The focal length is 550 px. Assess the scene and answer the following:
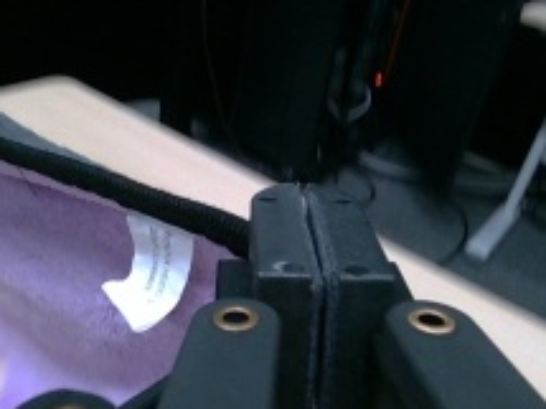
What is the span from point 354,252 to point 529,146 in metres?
2.334

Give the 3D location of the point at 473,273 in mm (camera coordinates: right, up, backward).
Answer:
(630, -215, -1778)

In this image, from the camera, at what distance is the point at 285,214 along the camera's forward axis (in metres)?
0.095

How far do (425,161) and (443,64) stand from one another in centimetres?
35.5

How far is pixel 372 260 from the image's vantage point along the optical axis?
8.0 cm

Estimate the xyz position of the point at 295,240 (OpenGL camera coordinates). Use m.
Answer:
(0.003, -0.005, -0.086)

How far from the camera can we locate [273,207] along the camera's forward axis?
97 millimetres

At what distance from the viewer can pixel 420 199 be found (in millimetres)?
2138

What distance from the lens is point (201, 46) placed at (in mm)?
1620

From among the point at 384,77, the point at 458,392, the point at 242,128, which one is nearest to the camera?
the point at 458,392

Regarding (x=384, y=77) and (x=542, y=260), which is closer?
(x=542, y=260)

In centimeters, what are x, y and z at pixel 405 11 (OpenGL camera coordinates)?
(43.7, 64.3, -183.6)

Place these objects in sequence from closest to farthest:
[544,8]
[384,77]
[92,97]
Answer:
1. [92,97]
2. [544,8]
3. [384,77]

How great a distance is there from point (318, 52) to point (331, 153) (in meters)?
0.495

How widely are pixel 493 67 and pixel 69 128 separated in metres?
1.218

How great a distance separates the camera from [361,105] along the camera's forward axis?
199.1cm

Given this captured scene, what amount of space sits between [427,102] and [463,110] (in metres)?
0.217

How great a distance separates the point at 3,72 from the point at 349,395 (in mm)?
1317

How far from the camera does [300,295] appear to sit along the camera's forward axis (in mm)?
77

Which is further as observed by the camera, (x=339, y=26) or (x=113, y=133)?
(x=339, y=26)

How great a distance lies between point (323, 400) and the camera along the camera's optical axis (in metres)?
0.080

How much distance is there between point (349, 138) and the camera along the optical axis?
2086 millimetres

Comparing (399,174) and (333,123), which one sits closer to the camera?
(333,123)
